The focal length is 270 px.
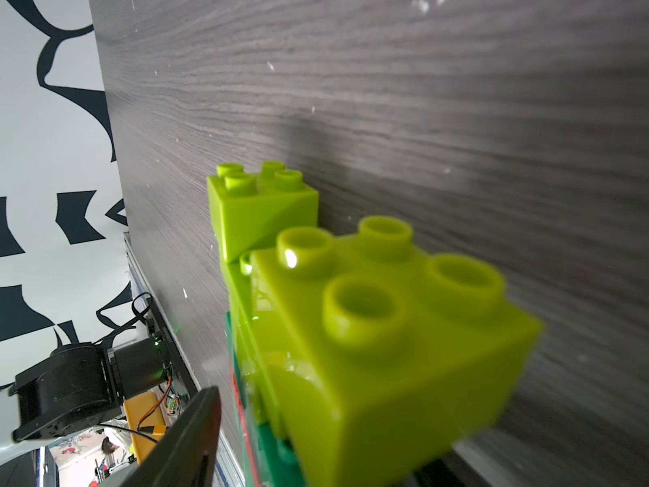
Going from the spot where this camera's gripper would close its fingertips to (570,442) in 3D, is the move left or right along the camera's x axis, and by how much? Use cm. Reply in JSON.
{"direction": "right", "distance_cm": 6.1}

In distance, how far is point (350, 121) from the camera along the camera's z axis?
0.083 meters

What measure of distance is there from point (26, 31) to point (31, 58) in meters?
0.034

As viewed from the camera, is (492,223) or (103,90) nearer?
(492,223)

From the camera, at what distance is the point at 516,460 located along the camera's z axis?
0.237 feet

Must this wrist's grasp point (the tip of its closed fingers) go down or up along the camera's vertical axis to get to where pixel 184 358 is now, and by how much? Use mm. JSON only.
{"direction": "down", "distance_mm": 91}

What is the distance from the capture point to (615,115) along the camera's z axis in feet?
0.161

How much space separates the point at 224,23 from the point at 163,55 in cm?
10.5

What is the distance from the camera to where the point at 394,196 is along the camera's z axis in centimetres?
7.9

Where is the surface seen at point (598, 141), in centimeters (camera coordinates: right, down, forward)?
(4.6, -1.6, 5.1)

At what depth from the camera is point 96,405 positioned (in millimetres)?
285

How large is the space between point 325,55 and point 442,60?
0.120ft

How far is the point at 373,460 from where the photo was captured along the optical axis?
0.046 metres

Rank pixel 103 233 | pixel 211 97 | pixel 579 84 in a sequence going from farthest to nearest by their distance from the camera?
pixel 103 233 > pixel 211 97 > pixel 579 84

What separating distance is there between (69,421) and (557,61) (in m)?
0.444

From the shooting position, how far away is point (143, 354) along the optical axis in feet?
1.139

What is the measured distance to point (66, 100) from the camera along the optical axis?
43.1cm

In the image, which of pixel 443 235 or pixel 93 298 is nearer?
pixel 443 235

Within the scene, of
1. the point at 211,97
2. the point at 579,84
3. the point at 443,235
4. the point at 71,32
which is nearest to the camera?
the point at 579,84

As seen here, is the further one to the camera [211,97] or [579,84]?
[211,97]

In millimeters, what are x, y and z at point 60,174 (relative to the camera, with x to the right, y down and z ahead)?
(-490, -120, 459)

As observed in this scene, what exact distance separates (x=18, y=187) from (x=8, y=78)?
0.163 meters

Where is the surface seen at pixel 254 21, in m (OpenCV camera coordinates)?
(-0.028, -0.081, 0.105)

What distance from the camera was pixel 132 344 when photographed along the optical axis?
13.90 inches

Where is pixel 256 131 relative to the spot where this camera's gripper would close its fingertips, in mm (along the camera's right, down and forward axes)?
(-22, -98, 25)

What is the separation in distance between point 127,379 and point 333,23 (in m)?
0.416

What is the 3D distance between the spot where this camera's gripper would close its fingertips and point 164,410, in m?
0.422
